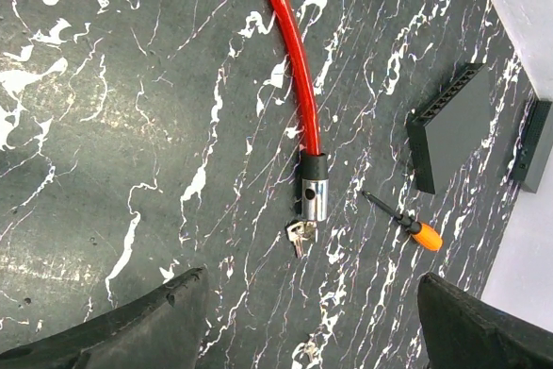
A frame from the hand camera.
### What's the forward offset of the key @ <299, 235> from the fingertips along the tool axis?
165 mm

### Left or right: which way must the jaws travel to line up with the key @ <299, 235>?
left

